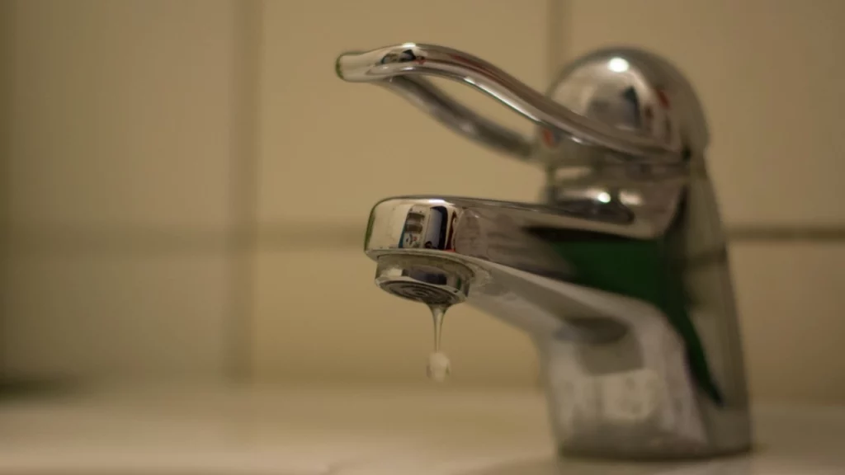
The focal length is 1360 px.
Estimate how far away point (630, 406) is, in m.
0.384
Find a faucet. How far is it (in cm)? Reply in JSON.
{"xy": [583, 246], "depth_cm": 36.5}
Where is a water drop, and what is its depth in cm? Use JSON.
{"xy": [437, 356], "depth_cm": 35.4}
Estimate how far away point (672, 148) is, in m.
0.386
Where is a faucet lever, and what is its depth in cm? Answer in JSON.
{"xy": [493, 83], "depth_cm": 34.8}
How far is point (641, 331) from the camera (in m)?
0.383
